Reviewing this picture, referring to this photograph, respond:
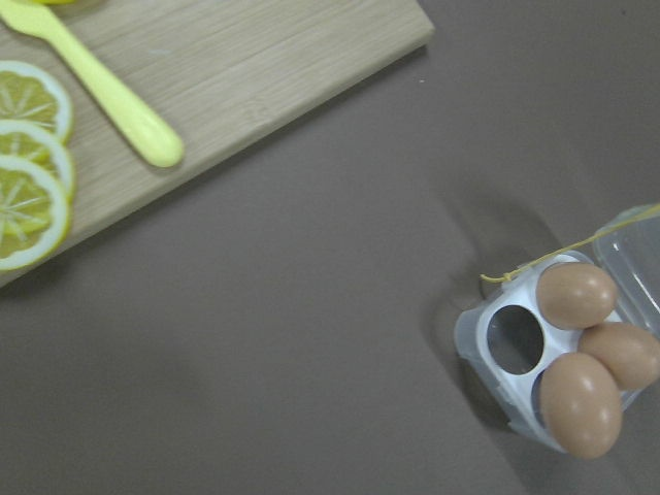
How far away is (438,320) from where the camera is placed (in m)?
0.316

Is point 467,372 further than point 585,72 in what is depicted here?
No

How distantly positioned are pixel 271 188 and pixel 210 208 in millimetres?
40

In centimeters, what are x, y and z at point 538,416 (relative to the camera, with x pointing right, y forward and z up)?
(12.4, 28.6, -9.9)

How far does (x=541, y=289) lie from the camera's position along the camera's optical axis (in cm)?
29.8

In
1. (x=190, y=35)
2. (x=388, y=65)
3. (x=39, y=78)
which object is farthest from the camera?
(x=388, y=65)

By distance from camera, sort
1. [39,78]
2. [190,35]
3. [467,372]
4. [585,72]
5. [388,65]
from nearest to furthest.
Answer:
1. [39,78]
2. [190,35]
3. [467,372]
4. [388,65]
5. [585,72]

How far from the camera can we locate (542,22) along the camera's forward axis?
38.1 cm

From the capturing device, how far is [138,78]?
27.7cm

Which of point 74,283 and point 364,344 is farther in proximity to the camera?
point 364,344

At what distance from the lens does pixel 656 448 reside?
1.117ft

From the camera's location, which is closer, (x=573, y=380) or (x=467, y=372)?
(x=573, y=380)

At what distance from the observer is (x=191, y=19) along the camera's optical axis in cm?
29.1

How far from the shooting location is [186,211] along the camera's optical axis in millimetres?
287

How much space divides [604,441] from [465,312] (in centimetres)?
10.4

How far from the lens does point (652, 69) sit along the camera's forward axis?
40.2cm

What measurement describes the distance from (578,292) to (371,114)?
0.173 meters

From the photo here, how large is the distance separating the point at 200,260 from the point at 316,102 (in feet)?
0.407

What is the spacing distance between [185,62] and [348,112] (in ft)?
0.354

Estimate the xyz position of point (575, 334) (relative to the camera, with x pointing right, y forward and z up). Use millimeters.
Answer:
(156, 305, -54)

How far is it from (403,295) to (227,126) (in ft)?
0.501

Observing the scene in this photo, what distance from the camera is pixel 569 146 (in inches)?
14.46

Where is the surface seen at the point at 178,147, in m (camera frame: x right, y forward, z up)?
(-0.085, 0.270, 0.058)
